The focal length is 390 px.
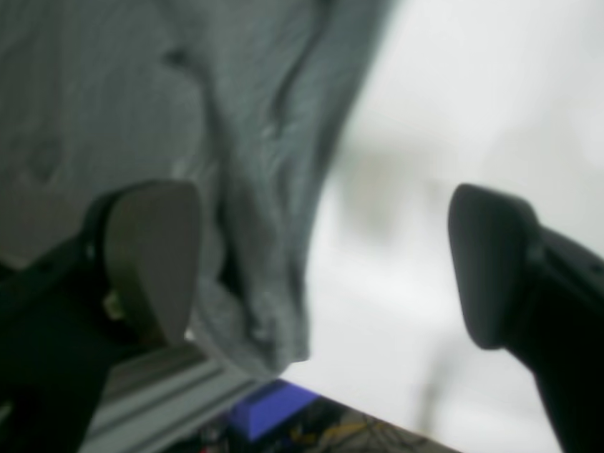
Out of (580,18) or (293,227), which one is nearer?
(580,18)

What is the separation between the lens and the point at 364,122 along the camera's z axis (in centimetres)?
16.9

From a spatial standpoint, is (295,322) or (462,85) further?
(295,322)

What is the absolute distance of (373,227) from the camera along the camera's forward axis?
6.72 inches

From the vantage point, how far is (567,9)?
119 mm

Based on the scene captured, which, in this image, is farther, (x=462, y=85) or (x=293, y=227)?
(x=293, y=227)

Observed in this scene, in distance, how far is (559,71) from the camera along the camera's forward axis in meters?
0.123

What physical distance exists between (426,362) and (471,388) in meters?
0.020

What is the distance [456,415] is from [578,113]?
0.122 metres

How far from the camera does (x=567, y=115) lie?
4.85 inches

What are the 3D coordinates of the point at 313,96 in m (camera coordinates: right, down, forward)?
(0.006, -0.060, 0.181)

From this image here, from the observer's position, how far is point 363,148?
171 mm

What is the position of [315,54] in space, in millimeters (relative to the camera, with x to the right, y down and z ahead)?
(6, -78, 178)

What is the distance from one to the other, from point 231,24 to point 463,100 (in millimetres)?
125

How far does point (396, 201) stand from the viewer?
163 millimetres

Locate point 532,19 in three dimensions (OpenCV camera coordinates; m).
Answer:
(0.076, -0.069, 0.126)

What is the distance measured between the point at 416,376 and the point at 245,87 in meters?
0.159

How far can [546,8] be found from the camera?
123 millimetres

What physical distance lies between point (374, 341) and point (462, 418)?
4.6cm

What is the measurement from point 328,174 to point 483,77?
75 millimetres

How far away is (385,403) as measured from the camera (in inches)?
6.94
